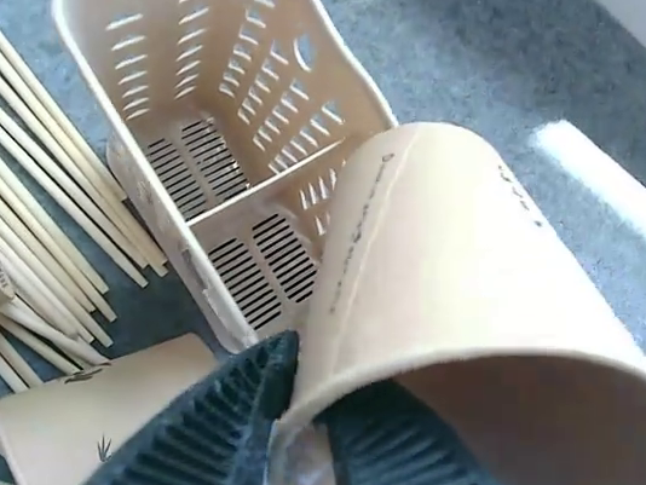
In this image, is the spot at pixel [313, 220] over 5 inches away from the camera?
yes

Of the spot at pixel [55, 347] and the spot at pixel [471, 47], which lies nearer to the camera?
spot at pixel [55, 347]

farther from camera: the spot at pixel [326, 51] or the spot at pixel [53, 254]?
spot at pixel [53, 254]

